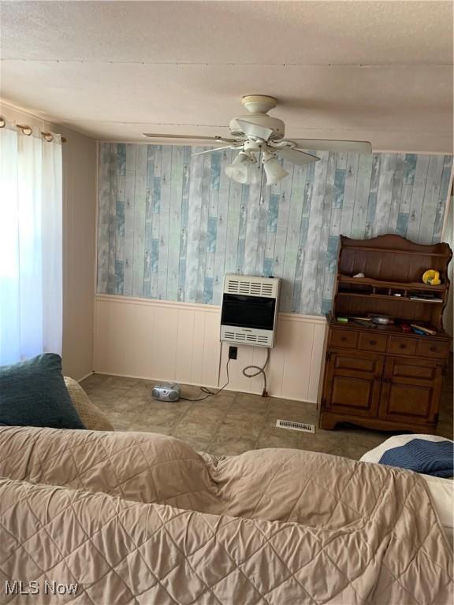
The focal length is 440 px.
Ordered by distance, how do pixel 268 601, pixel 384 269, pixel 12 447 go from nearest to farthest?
pixel 268 601 → pixel 12 447 → pixel 384 269

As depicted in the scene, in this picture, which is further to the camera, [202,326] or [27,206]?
[202,326]

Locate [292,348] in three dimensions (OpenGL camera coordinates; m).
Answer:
(0.62, -0.44, -4.17)

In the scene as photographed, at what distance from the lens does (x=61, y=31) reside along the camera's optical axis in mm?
1694

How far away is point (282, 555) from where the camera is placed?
1069 millimetres

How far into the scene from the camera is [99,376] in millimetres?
4535

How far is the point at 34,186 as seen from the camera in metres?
3.27

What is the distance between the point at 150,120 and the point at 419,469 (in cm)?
281

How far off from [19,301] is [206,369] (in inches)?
74.4

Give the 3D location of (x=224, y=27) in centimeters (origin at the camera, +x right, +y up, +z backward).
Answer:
(-1, 97, -153)

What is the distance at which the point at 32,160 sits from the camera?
10.6 ft

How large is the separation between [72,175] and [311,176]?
2137 millimetres

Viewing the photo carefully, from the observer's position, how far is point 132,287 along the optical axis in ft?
14.6

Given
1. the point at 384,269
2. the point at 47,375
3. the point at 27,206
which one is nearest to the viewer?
the point at 47,375

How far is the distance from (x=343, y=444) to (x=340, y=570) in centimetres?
249

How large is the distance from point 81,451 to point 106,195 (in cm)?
339

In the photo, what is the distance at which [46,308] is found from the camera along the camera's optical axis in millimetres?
3553

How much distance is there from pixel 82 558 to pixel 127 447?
1.09 feet

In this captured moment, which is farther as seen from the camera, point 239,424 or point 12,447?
point 239,424

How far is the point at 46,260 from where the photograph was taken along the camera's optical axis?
3488 millimetres

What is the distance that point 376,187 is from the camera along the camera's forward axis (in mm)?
3826

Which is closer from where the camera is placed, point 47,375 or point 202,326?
point 47,375

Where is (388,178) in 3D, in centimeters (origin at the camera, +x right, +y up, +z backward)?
(141, 108, -379)
